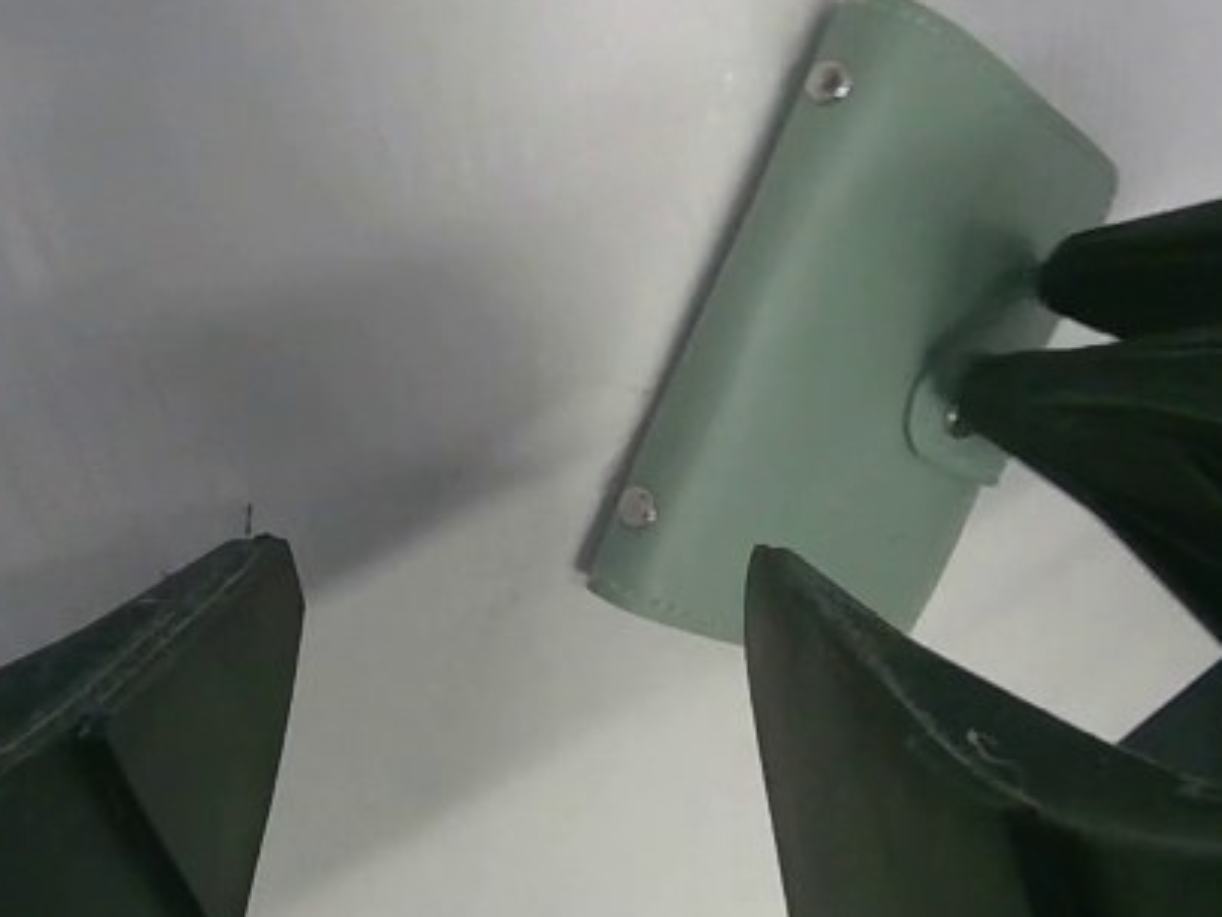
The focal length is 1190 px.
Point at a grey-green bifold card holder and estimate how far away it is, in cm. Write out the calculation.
Location: (924, 177)
Edge pixels: (735, 641), (996, 58)
Size in pixels = √((996 - 735)² + (641 - 58)²) = 639 px
Real size ≈ 10.4 cm
Distance from the camera = focal length × real size / size in pixels = 1190 × 10.4 / 639 = 19.4 cm
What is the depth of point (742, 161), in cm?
18.7
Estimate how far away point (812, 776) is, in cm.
10.7
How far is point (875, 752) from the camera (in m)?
0.086
